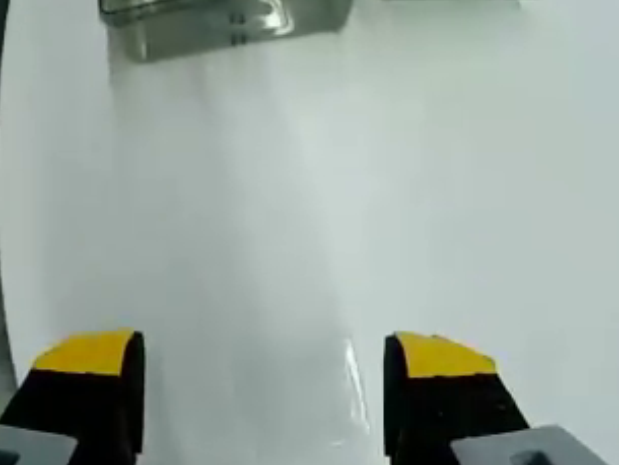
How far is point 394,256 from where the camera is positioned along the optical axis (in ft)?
0.610

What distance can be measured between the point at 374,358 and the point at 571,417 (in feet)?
0.396

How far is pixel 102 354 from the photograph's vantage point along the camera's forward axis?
0.298ft

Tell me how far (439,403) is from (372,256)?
0.358ft

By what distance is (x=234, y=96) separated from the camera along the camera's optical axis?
19.0 centimetres

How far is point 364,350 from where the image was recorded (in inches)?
7.05

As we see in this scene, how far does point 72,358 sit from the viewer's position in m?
0.087

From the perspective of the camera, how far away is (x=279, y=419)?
0.562 ft

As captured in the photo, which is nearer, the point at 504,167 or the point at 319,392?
the point at 319,392

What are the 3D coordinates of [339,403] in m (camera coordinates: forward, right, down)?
(0.175, 0.014, 0.074)

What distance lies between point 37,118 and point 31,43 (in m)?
0.050

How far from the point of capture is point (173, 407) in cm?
16.8

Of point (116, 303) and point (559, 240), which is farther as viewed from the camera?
point (559, 240)

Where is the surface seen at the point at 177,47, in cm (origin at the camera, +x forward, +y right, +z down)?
(18.1, -6.2, -8.6)

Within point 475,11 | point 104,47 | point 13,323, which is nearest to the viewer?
point 13,323

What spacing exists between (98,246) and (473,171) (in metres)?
0.177

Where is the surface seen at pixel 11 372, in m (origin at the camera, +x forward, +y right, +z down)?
(0.166, -0.140, 0.077)

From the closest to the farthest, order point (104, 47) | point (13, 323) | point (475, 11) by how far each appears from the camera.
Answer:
point (13, 323) → point (104, 47) → point (475, 11)

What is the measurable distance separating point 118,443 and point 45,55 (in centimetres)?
20.6

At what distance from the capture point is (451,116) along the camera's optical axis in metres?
0.199

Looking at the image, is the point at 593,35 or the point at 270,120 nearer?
the point at 270,120

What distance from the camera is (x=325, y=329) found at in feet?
0.586
